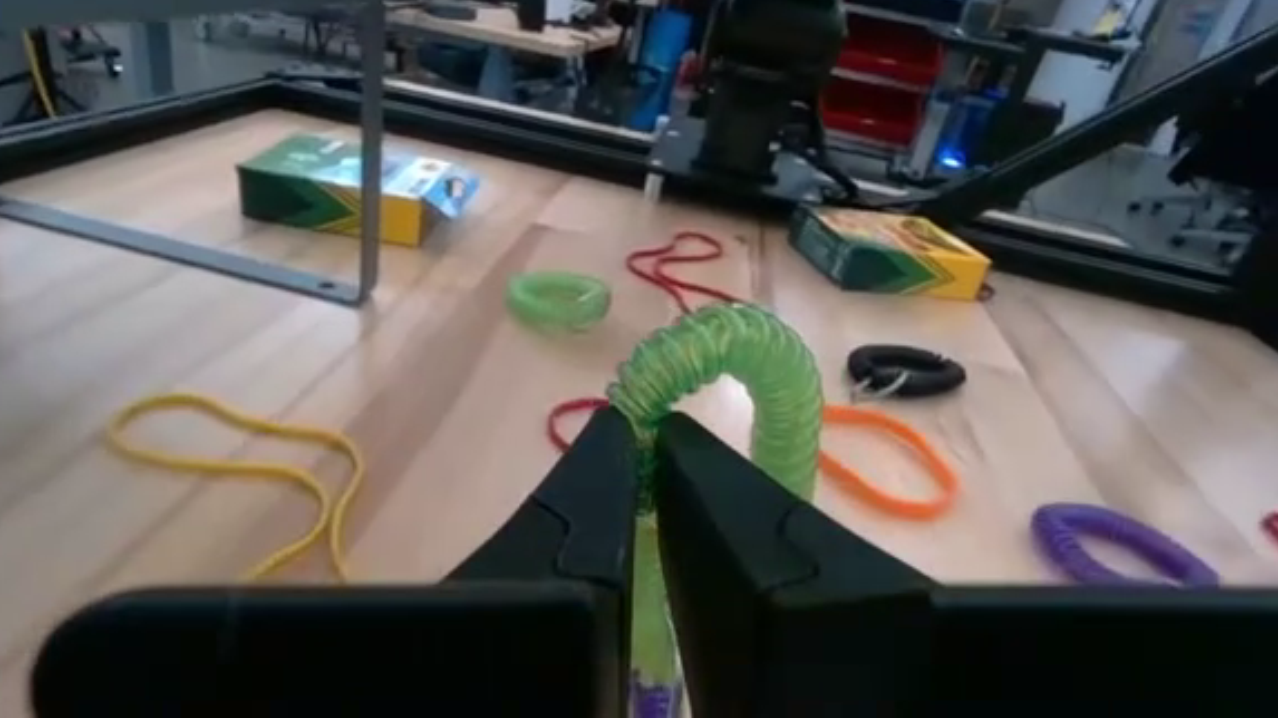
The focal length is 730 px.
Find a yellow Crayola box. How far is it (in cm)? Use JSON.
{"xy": [888, 253], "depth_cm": 42.0}
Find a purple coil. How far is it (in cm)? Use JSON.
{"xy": [1060, 520], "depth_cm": 24.7}
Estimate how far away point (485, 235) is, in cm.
40.8
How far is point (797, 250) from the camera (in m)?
0.47
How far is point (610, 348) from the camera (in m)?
0.32
